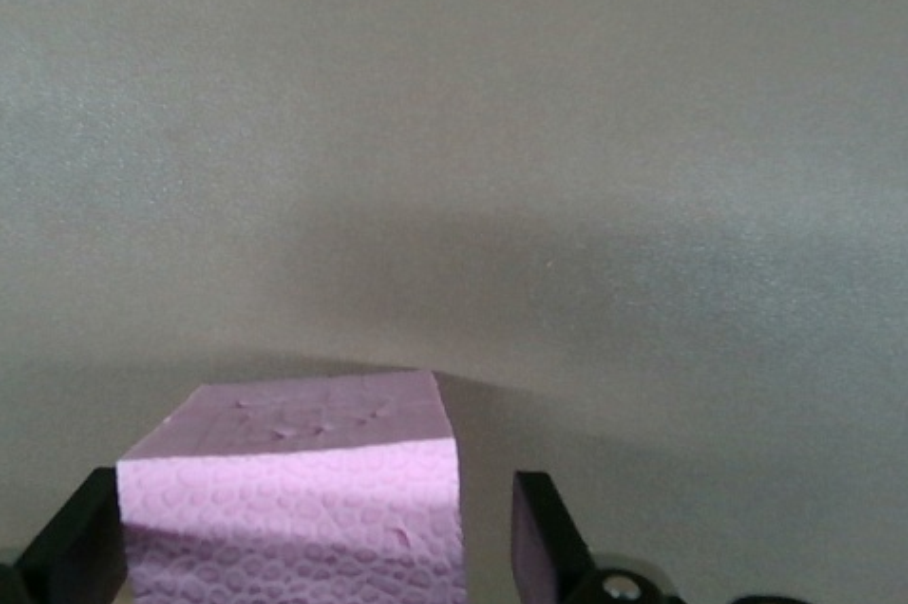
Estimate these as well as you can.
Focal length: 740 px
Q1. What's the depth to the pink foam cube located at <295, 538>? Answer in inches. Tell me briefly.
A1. Looks like 5.1 in.

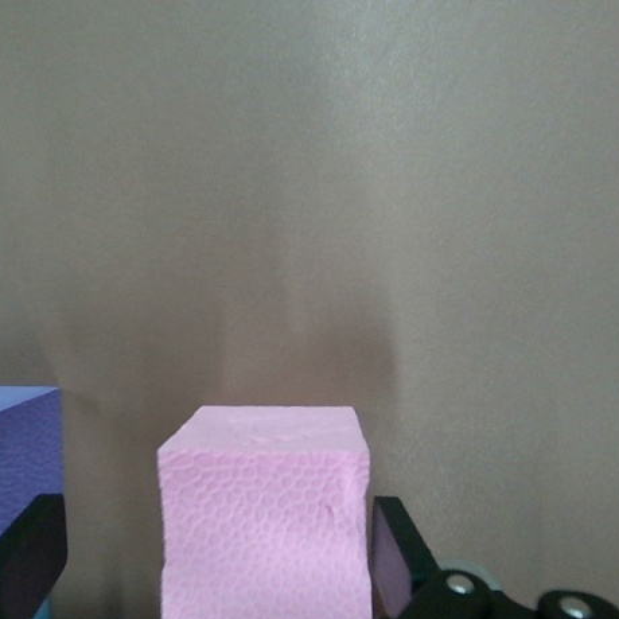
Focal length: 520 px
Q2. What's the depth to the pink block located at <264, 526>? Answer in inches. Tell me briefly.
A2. Looks like 5.5 in.

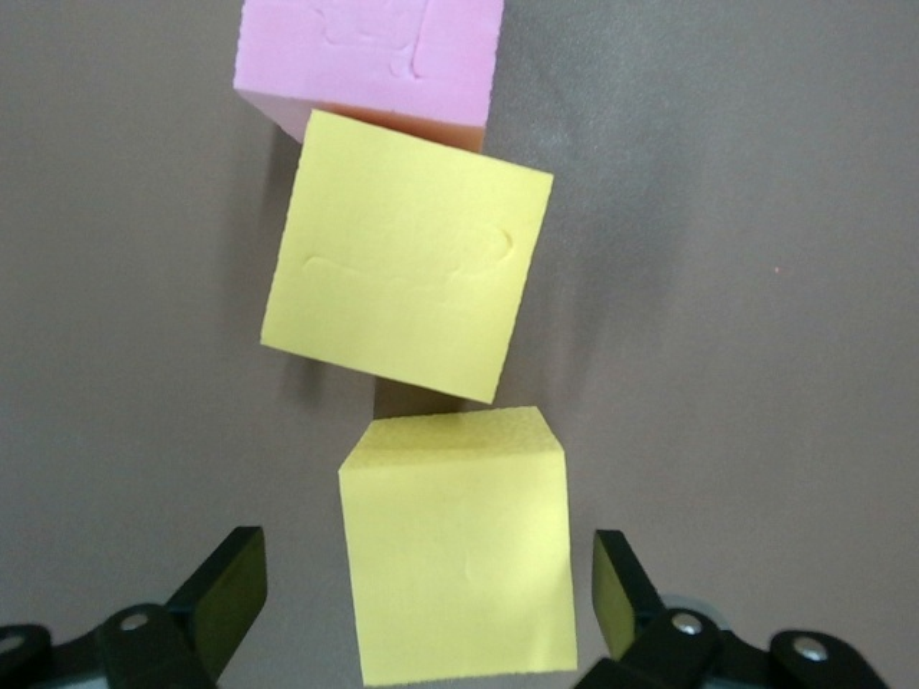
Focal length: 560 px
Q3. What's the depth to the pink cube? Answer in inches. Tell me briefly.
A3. Looks like 5.3 in.

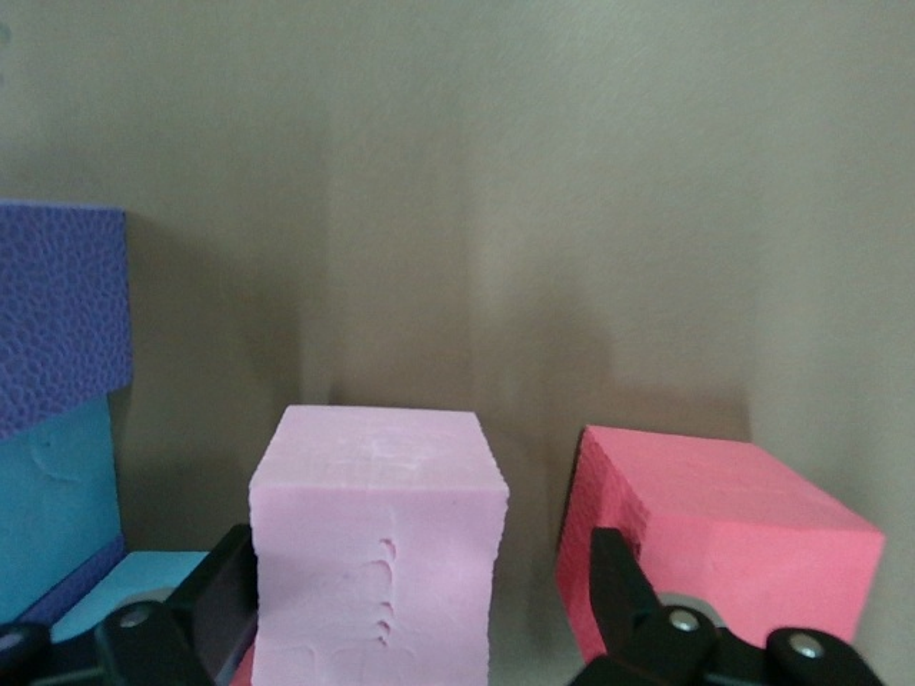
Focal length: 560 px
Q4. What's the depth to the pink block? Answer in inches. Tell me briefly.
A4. Looks like 5.1 in.

